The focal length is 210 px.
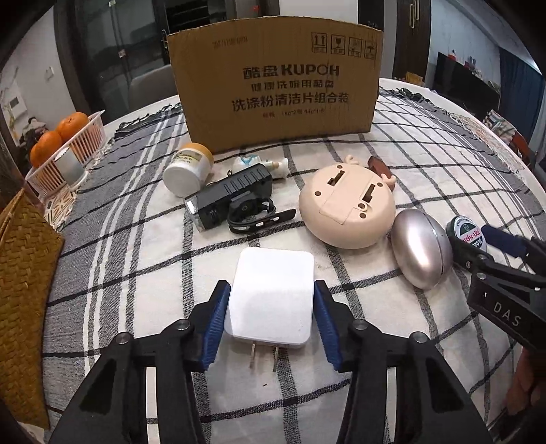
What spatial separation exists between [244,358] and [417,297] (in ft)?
0.40

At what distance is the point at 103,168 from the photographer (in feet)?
0.84

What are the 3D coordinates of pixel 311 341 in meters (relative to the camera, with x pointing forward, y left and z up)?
(0.108, -0.023, -0.063)

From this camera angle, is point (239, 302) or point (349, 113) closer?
point (239, 302)

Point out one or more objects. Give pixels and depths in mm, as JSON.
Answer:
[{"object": "checked tablecloth", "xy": [392, 164], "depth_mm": 204}, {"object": "brown cardboard box", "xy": [276, 81], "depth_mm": 170}, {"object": "flat white plastic plug adapter", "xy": [271, 297], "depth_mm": 105}]

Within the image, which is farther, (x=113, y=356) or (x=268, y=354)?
(x=268, y=354)

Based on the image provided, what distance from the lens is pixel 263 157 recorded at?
0.22 m

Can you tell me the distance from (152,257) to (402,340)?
0.574 ft

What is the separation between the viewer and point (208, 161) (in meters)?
0.18

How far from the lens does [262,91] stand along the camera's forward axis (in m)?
0.18

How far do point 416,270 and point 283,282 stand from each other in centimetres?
8.5

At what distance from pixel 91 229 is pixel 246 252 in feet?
0.66

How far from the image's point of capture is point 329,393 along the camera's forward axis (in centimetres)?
8.8

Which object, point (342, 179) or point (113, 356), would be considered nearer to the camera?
point (113, 356)

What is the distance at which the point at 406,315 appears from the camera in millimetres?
109

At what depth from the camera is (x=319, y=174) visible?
0.14m

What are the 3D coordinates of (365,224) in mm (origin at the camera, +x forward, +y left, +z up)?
(118, -57, 5)

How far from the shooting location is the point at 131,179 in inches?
8.74
